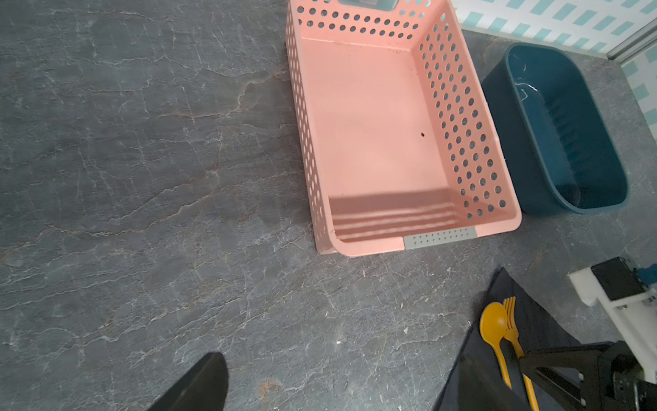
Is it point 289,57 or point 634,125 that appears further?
point 634,125

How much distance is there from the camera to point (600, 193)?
40.5 cm

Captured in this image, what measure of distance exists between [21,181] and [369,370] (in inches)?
13.80

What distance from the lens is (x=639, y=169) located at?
1.686 feet

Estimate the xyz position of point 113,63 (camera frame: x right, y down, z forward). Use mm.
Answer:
(-223, -138, 306)

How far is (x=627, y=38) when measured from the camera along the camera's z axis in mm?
607

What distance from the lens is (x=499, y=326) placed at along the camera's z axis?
32.0cm

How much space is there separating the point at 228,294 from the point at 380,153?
229 millimetres

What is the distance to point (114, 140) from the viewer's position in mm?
284

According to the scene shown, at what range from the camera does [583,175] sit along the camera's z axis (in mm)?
428

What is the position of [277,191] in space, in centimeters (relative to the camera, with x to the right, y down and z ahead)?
(-5.4, -1.4, 31.1)

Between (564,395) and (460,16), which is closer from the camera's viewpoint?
(564,395)

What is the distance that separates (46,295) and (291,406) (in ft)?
0.716

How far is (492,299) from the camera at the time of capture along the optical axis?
34.0cm

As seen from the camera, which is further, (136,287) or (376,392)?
(376,392)

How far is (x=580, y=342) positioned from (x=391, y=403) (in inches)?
11.22

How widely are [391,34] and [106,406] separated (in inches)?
19.06

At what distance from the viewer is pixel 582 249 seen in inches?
16.20

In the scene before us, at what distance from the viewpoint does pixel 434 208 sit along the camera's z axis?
1.168ft

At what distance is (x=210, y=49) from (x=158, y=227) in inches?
7.99

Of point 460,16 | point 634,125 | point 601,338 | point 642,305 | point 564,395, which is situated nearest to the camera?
point 642,305

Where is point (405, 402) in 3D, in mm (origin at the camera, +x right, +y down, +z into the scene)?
(78, 186, 281)

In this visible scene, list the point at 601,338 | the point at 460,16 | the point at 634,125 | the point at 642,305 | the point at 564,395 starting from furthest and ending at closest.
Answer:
the point at 634,125 > the point at 460,16 > the point at 601,338 > the point at 564,395 > the point at 642,305
